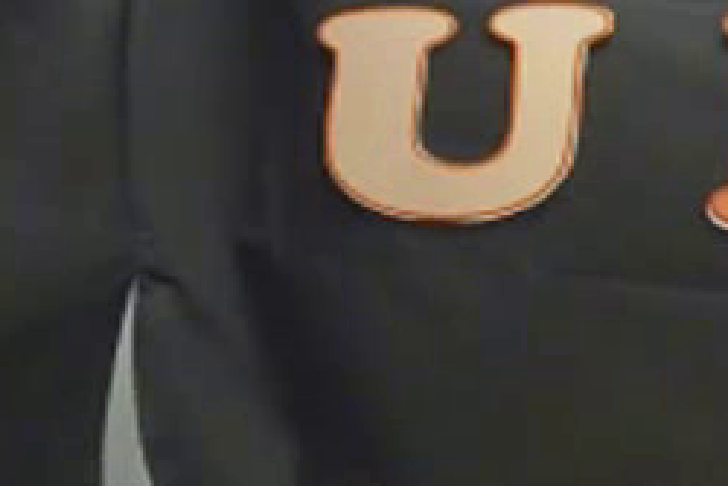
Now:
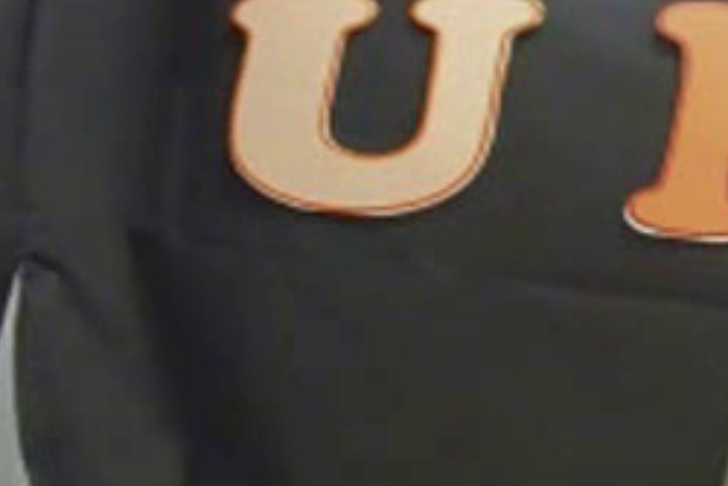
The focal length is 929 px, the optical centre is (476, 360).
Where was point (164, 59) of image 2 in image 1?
[256, 79]
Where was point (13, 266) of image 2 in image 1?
[127, 281]
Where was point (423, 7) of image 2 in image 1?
[499, 20]
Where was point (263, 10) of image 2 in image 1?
[347, 28]
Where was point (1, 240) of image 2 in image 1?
[114, 257]
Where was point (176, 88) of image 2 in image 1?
[270, 107]
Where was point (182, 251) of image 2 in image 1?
[288, 262]
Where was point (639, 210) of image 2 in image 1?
[721, 208]
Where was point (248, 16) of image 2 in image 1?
[334, 35]
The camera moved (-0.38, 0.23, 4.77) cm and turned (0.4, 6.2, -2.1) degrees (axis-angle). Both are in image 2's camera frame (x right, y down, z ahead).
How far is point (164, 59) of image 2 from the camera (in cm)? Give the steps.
In image 1: (256, 79)
Lens distortion: too large to triangulate
Depth by eye: about 103.8 cm
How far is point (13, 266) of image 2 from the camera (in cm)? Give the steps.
In image 1: (127, 281)
Lens distortion: too large to triangulate
Depth by eye: about 106.6 cm
